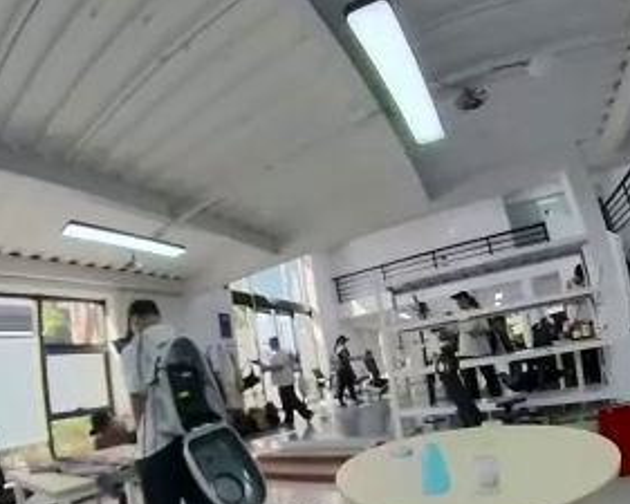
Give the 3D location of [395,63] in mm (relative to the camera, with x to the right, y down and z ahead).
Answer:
(400, -956, 1687)

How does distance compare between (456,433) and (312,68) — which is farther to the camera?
(312,68)

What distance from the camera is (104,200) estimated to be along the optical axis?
2.462 meters

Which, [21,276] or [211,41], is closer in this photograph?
[211,41]

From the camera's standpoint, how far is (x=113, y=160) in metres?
2.390

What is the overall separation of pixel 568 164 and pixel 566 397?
2.198m

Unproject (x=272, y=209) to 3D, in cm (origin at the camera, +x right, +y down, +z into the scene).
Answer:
(-44.6, -45.9, 367.4)

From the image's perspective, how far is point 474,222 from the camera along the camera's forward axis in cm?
857.4

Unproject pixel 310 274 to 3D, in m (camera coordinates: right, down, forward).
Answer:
(-0.081, 0.420, 6.535)

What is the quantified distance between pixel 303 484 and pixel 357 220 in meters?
2.974

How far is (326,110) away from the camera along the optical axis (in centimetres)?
245.3

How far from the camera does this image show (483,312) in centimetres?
273.7

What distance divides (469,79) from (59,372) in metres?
5.087

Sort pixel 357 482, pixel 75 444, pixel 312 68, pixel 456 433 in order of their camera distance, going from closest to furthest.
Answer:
pixel 357 482, pixel 456 433, pixel 312 68, pixel 75 444

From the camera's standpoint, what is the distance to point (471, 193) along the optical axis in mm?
3497

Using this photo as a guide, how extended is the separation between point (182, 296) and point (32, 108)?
3785mm

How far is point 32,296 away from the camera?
11.366 feet

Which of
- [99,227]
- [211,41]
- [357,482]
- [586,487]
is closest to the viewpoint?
[586,487]

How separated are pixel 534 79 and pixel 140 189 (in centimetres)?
318.7

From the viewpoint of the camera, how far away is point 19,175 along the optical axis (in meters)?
1.888

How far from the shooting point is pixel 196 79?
1.964 metres

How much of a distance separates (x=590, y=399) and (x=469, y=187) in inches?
91.59

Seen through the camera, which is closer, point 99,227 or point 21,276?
point 99,227
